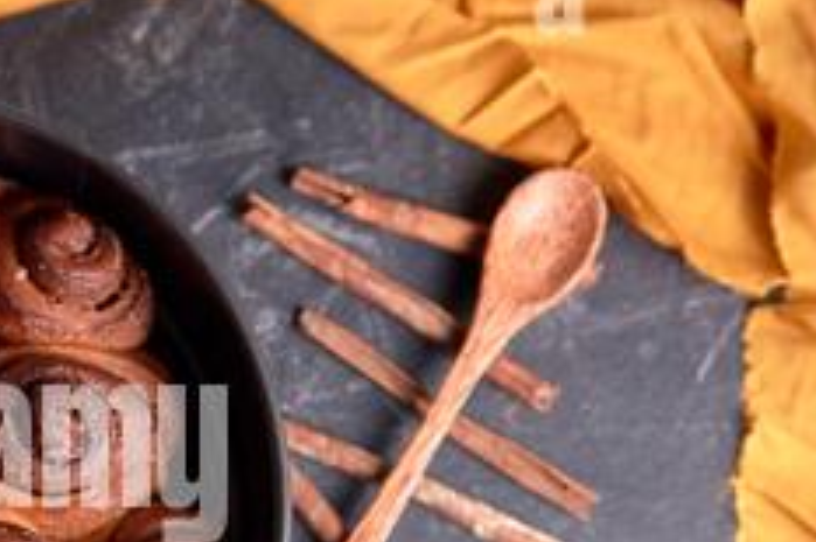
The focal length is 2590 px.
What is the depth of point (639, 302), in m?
0.867
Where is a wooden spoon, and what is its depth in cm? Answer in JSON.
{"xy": [506, 305], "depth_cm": 84.4}
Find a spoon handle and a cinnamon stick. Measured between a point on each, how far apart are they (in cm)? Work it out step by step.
Spoon handle: at (390, 501), depth ≈ 82.9 cm
Cinnamon stick: at (386, 295), depth ≈ 84.9 cm
Offset in the image plane ≈ 6.8 cm
Depth offset = 84.9 - 82.9 = 2.0 cm
Total distance = sqrt(offset in the image plane^2 + depth offset^2) = sqrt(6.8^2 + 2.0^2) = 7.1 cm
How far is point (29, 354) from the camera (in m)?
0.723
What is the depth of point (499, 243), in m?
0.843
